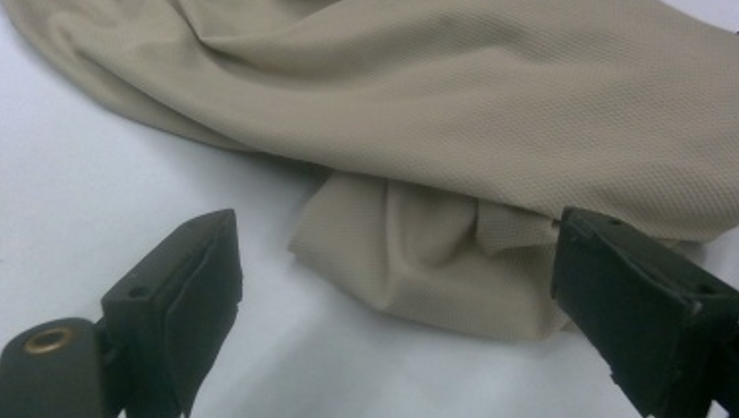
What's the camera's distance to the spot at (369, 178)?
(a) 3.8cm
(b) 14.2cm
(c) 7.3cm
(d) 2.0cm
b
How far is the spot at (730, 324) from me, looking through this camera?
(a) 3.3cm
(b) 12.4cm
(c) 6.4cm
c
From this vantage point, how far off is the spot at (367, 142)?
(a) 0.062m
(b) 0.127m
b
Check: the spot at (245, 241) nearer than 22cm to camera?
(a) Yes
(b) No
a
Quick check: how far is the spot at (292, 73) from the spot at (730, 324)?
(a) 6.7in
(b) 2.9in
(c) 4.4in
a
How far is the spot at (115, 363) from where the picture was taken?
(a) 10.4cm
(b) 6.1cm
b
